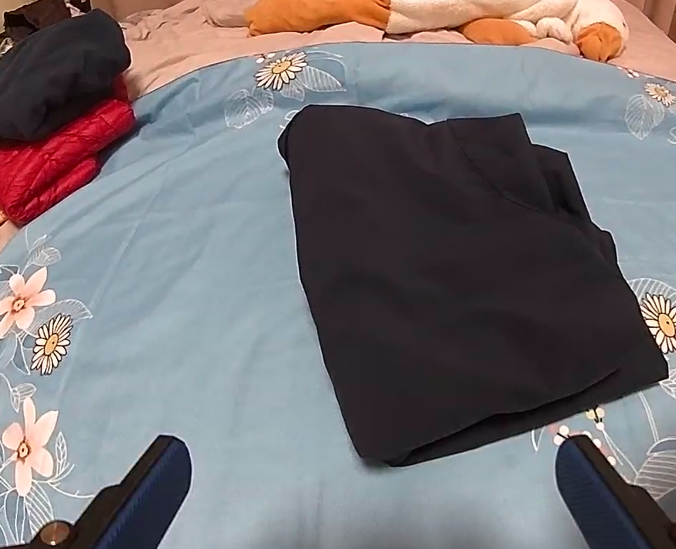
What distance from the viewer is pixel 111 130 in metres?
0.560

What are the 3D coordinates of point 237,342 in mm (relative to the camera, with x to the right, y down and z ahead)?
(-81, 53, 344)

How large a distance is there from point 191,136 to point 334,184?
336mm

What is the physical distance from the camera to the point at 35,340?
0.367 m

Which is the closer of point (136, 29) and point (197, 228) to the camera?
point (197, 228)

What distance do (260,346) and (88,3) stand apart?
1406 millimetres

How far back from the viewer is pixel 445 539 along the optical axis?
0.731 feet

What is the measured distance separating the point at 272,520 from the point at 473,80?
0.544 meters

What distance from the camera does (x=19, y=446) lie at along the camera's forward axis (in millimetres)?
289

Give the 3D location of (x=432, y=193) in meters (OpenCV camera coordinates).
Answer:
(0.072, -0.064, 0.333)

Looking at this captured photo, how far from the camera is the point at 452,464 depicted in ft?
0.838

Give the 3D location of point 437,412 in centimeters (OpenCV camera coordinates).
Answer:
(5.6, 7.7, 23.3)

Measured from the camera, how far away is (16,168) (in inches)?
19.03

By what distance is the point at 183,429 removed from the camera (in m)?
0.295

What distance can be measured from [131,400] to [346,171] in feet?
0.838

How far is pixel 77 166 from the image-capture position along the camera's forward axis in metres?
0.537

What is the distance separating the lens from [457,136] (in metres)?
0.376

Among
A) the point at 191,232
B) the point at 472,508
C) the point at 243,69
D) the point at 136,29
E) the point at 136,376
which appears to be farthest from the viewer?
the point at 136,29

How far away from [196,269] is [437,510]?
0.985 feet

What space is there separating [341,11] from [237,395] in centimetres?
62.5

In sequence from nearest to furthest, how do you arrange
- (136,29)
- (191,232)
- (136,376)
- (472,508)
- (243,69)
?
(472,508) → (136,376) → (191,232) → (243,69) → (136,29)

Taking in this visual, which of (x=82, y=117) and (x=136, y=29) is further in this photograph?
(x=136, y=29)
